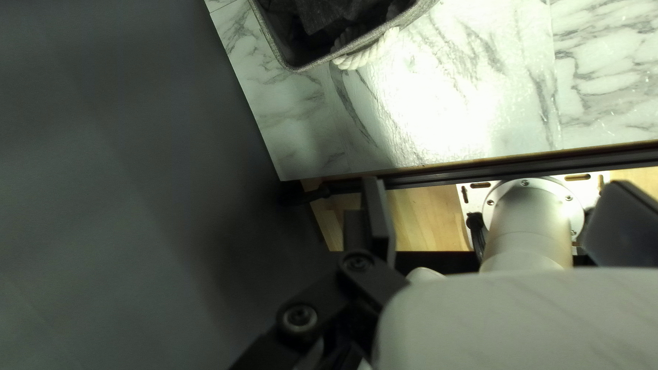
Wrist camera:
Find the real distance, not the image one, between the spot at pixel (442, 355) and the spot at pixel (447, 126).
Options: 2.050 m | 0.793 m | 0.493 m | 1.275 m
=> 0.493 m
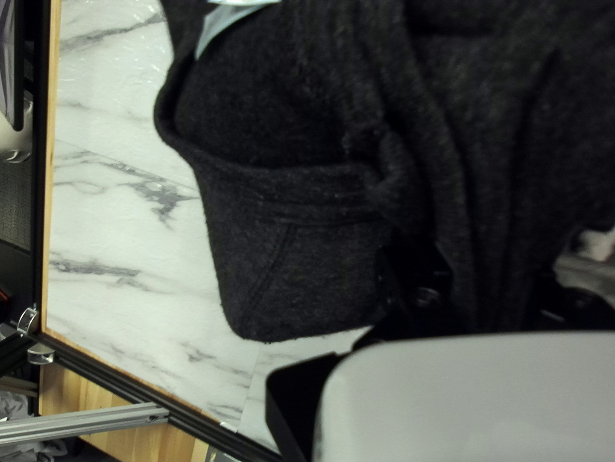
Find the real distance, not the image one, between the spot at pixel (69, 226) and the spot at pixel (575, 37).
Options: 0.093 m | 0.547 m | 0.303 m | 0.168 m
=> 0.547 m
